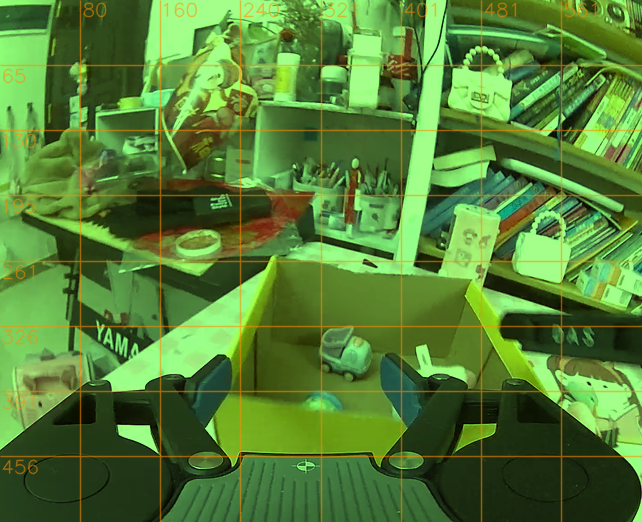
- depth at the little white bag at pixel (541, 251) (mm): 598
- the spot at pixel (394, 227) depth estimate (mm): 867
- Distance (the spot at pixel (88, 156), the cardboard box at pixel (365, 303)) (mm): 1011
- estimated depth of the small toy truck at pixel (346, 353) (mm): 365
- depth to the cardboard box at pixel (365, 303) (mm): 391
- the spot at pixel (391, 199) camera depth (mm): 853
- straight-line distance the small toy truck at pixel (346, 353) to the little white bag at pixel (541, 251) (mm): 500
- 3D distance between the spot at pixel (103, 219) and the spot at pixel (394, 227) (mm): 746
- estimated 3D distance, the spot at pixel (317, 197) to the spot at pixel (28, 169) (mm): 918
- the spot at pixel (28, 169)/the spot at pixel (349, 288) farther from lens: spot at pixel (28, 169)
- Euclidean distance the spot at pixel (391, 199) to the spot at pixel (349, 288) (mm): 525
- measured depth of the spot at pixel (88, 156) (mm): 876
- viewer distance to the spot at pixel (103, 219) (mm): 730
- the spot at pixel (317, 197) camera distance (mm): 885
